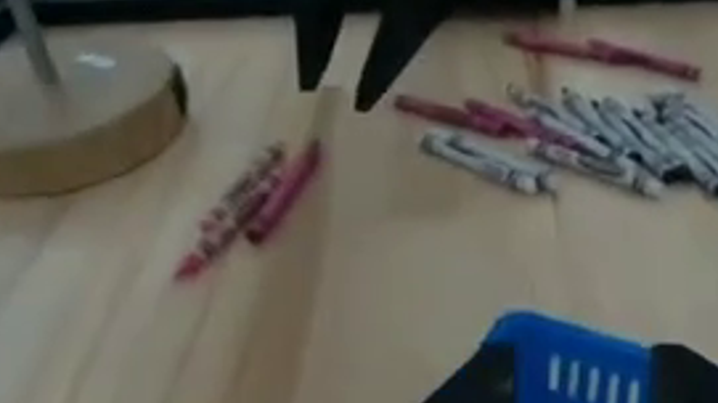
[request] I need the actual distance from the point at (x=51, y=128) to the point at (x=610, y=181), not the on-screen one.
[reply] 299 mm.
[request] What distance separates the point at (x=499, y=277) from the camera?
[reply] 391 mm.
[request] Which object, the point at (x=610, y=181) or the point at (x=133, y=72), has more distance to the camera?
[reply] The point at (x=133, y=72).
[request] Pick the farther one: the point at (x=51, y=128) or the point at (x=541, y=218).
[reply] The point at (x=51, y=128).
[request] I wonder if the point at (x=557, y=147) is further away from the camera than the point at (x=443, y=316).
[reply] Yes.
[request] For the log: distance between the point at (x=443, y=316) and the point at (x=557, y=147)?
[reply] 143 mm.
